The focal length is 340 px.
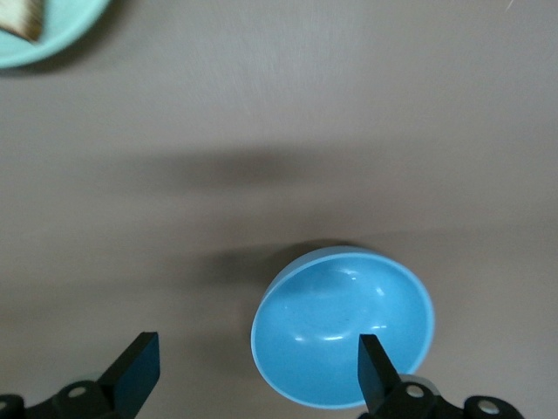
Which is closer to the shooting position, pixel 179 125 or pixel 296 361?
pixel 179 125

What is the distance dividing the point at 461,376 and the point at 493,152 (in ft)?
0.717

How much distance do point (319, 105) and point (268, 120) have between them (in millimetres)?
39

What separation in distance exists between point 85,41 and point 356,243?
0.241 m

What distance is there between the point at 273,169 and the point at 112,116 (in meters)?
0.119

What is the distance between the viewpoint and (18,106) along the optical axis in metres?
0.228

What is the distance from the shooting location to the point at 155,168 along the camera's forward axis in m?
0.247

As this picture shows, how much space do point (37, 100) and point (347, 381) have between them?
310mm

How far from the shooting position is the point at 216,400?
0.316 meters

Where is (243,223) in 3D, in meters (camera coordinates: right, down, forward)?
(-0.030, 0.008, 0.265)

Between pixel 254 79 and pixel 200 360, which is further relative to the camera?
pixel 200 360

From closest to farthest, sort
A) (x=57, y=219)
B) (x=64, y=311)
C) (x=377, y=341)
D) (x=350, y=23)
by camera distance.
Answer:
1. (x=377, y=341)
2. (x=350, y=23)
3. (x=57, y=219)
4. (x=64, y=311)

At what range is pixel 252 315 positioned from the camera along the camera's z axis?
29.1 cm

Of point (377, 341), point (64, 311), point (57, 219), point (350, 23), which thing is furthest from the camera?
point (64, 311)

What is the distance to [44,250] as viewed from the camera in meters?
0.260

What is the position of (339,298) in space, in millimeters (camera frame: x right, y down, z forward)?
(49, 71, 284)

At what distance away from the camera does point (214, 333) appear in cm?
29.3

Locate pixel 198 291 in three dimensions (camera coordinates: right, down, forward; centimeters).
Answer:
(-6.9, 6.4, 28.0)

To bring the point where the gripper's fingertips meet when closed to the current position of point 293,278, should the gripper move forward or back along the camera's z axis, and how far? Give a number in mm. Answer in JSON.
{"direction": "forward", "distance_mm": 110}

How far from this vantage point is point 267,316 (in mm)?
266

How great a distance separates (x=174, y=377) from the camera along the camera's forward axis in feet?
0.999

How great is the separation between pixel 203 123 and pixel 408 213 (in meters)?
0.173

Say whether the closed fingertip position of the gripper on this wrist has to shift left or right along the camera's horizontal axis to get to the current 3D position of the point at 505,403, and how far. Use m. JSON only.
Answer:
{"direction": "right", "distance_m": 0.073}

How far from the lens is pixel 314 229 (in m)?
0.271

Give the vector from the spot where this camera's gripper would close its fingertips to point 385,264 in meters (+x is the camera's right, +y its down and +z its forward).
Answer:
(0.085, -0.026, 0.078)

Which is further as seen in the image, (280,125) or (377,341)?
(280,125)

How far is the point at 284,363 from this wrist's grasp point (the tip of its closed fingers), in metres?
0.122
